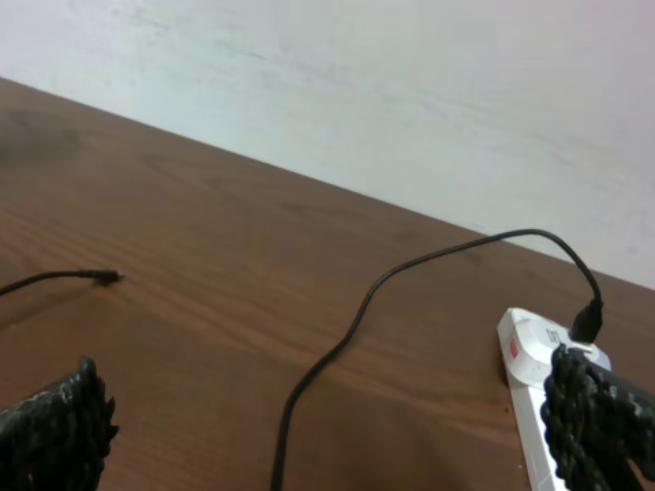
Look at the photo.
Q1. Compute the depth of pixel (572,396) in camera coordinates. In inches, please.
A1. 3.6 in

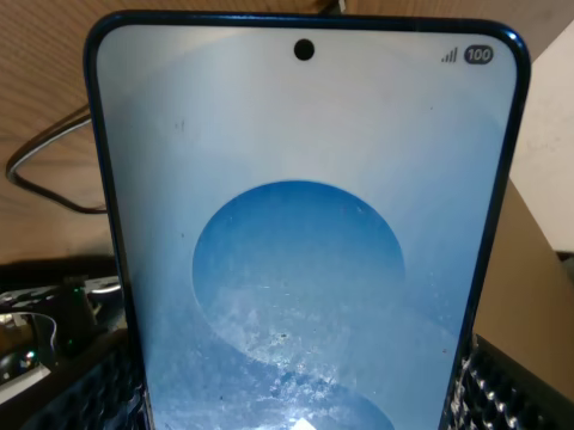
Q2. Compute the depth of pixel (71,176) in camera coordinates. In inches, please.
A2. 12.0 in

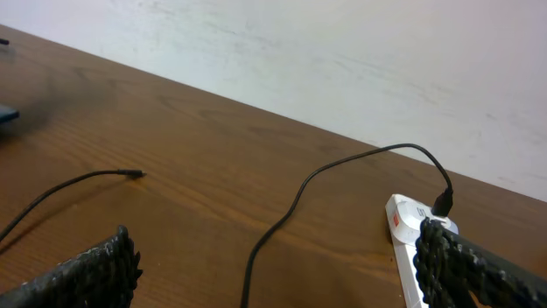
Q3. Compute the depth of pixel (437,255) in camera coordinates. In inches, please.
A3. 3.5 in

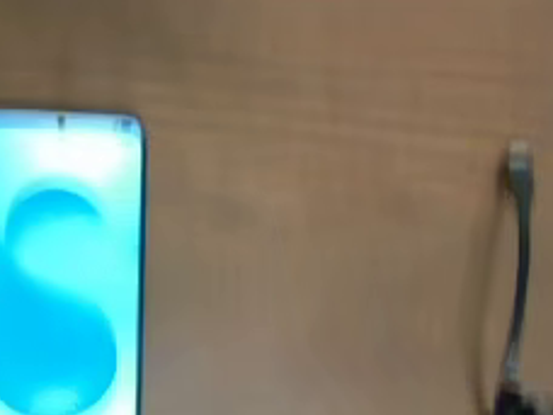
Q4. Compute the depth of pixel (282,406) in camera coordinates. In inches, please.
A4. 14.1 in

